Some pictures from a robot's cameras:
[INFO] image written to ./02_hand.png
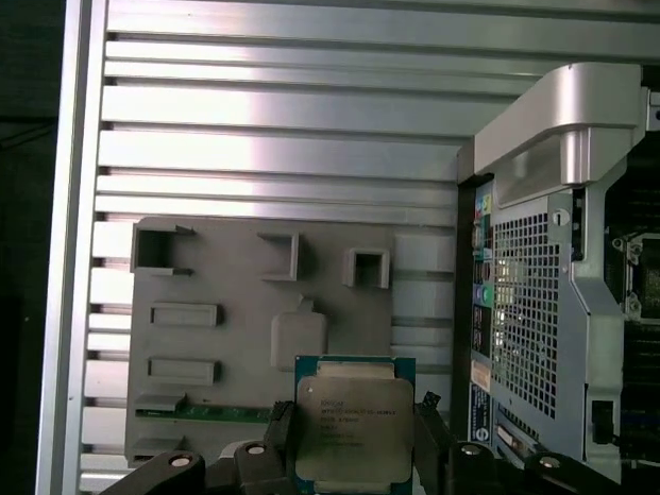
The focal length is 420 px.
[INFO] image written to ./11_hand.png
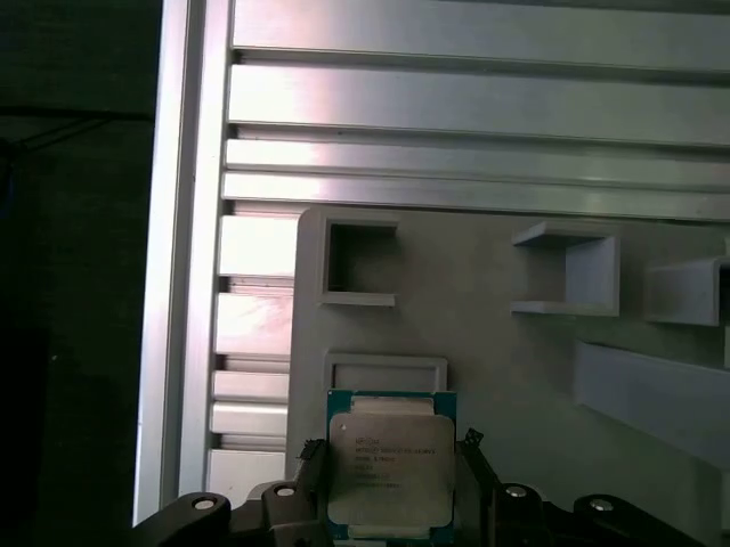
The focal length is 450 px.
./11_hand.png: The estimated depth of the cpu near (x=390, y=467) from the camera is 0.152 m.
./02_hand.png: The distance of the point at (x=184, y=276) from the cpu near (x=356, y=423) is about 0.244 m.
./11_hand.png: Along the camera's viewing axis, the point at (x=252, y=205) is 0.236 m out.
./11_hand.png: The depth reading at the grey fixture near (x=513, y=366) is 0.224 m.
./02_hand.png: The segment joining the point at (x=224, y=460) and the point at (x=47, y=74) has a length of 1.466 m.
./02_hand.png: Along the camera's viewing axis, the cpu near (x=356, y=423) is 0.151 m out.
